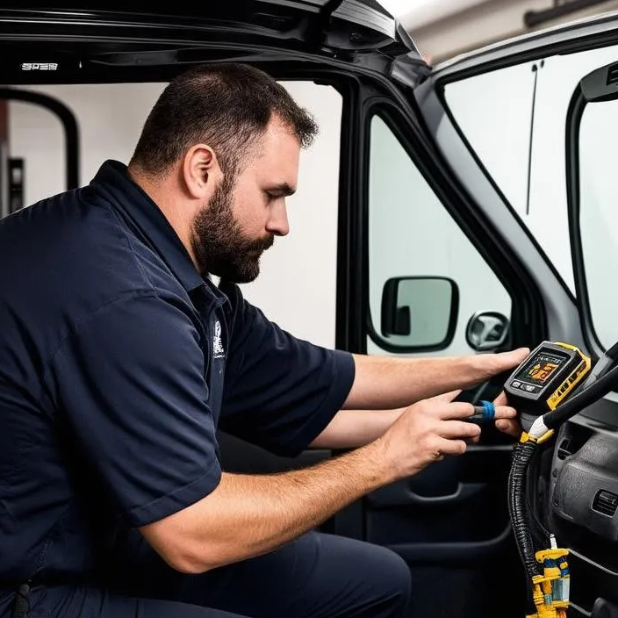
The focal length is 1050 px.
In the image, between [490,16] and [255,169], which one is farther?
[490,16]

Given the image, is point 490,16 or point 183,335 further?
point 490,16

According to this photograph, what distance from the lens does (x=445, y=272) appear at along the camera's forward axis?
2433 millimetres

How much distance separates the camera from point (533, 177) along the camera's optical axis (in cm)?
235

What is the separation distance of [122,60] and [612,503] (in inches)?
46.9

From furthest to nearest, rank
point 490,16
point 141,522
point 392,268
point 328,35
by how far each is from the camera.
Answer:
1. point 490,16
2. point 392,268
3. point 328,35
4. point 141,522

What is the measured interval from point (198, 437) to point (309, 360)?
65 cm

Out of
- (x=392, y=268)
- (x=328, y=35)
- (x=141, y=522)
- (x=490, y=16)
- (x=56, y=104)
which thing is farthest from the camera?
(x=490, y=16)

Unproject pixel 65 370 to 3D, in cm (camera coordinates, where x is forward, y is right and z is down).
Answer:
(153, -36, 9)

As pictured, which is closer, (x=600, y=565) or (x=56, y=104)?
(x=600, y=565)

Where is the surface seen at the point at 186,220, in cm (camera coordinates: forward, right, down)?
(176, -21, -15)

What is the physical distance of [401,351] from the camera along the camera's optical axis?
2.44m

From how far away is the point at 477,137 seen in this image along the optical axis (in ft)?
7.74

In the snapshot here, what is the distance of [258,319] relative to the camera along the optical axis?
7.14 feet

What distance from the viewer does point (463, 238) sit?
234 cm

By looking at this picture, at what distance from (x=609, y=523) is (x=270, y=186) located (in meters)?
0.78

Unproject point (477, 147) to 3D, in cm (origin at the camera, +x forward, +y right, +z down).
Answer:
(232, 38, -36)

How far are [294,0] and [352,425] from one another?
0.89 metres

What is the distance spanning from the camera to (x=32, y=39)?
1810 millimetres

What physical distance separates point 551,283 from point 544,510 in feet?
1.95

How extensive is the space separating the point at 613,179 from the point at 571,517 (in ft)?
2.83

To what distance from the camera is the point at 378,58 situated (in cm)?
216

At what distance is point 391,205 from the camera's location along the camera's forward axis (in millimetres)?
2362
